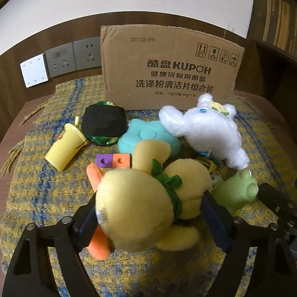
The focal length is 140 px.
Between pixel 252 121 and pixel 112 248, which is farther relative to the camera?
pixel 252 121

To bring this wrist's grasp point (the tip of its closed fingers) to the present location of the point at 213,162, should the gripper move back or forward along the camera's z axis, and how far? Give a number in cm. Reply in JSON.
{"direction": "forward", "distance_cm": 2.4}

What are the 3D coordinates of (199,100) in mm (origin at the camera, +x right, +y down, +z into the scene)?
(70, -67, 177)

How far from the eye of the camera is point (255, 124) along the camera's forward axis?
254 millimetres

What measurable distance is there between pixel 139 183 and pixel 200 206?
5.7cm

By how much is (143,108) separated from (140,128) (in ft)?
0.235

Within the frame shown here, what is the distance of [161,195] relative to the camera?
9.0cm

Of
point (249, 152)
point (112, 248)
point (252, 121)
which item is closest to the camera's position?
point (112, 248)

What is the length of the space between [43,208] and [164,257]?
147mm

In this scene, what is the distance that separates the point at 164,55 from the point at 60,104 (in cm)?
24.3

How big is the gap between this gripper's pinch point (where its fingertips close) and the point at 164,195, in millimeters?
39

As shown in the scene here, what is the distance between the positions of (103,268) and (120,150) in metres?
0.134

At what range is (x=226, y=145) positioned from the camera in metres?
0.140

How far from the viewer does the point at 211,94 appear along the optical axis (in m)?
0.224

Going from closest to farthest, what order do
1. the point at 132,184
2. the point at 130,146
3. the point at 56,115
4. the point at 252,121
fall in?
the point at 132,184
the point at 130,146
the point at 56,115
the point at 252,121

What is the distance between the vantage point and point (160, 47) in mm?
158

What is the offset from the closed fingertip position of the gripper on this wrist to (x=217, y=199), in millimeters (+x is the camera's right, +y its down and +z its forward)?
(70, 12, 1)

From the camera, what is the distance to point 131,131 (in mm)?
179

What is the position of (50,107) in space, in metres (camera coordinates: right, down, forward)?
(-0.226, -0.098, 0.259)

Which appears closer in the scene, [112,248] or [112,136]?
[112,248]

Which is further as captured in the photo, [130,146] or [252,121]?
[252,121]

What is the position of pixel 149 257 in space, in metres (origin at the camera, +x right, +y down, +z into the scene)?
(0.001, 0.102, 0.103)

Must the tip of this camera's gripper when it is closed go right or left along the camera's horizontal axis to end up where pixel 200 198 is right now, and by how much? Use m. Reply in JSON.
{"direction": "right", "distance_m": 0.039}

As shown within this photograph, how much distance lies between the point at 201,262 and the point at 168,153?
0.117 metres

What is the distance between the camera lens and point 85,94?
29.1 centimetres

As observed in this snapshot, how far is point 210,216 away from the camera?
0.082 m

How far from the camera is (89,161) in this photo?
0.171 meters
